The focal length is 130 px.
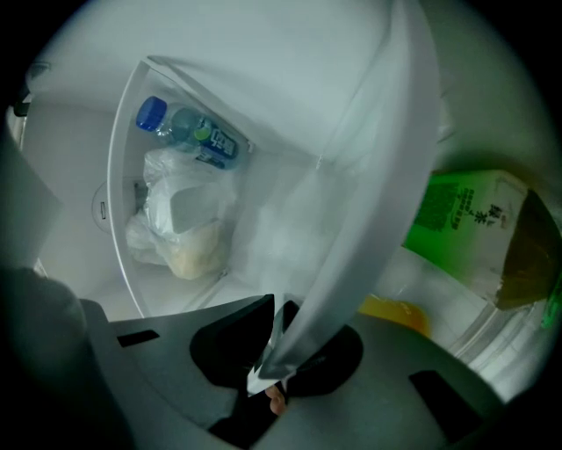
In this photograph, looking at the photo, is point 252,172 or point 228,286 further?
point 228,286

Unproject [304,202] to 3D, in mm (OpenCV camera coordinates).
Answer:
(56, -57, 311)

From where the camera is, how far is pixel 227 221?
1.083 feet

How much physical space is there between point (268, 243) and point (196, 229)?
189 mm

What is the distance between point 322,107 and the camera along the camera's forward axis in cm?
10.3

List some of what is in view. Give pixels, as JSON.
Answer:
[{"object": "green carton", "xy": [475, 228]}, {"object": "blue-capped water bottle", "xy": [189, 132]}]

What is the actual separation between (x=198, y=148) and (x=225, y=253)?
0.932ft

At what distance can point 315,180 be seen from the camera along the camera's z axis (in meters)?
0.293

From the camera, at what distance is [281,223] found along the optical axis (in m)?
0.335

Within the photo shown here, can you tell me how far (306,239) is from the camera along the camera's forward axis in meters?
0.332

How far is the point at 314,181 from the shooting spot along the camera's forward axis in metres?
0.294

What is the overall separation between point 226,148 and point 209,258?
9.51 inches

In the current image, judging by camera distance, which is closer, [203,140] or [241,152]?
[203,140]

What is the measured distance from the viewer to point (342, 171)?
274mm

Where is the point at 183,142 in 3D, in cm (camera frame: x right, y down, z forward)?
(-12.8, -10.9, 13.3)

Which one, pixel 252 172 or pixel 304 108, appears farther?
pixel 252 172

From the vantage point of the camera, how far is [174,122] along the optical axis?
110 millimetres

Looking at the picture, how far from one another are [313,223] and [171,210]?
283 millimetres
